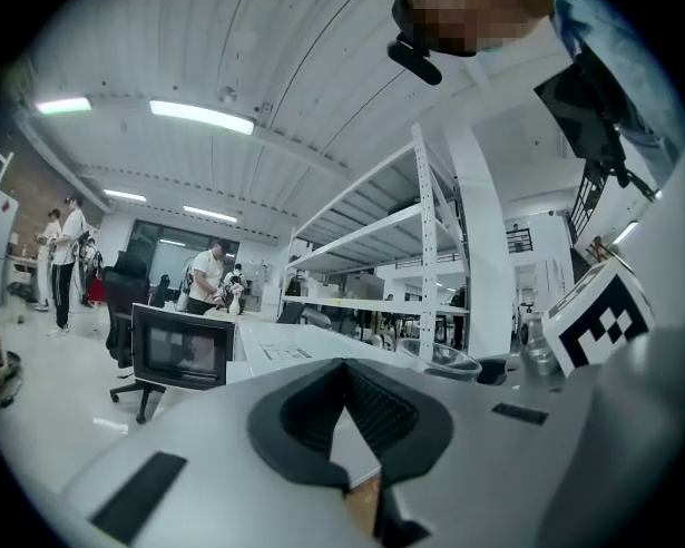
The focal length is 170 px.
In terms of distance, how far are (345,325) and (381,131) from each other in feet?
10.600

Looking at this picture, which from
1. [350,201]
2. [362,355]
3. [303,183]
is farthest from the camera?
[303,183]

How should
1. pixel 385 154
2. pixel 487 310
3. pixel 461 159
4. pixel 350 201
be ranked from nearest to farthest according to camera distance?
1. pixel 487 310
2. pixel 461 159
3. pixel 350 201
4. pixel 385 154

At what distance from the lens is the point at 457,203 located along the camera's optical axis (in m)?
1.040

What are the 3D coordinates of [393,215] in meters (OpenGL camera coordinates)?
(0.246, 0.283, -0.771)

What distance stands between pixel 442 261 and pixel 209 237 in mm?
7727

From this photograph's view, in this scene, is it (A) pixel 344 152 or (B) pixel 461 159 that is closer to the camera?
(B) pixel 461 159

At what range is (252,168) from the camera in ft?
7.168

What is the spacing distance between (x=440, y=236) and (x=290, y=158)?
2.202 m

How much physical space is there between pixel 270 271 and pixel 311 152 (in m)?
3.428

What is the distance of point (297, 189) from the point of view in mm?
2718

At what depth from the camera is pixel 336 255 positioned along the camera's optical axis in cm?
147.9

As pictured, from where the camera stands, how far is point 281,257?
473.2 cm

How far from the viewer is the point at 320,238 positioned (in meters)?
2.217

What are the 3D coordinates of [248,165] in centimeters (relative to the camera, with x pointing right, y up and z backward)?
(-140.4, 164.8, -210.3)

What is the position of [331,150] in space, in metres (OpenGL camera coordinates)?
(-0.140, 1.570, -1.875)

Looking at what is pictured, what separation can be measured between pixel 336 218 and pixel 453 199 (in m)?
1.062

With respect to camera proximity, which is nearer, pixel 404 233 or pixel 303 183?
pixel 404 233

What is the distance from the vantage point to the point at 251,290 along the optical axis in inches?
163.19

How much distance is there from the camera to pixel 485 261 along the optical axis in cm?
74.6

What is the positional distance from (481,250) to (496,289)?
22.4cm

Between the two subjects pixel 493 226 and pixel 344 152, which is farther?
pixel 344 152

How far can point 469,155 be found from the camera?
845 mm
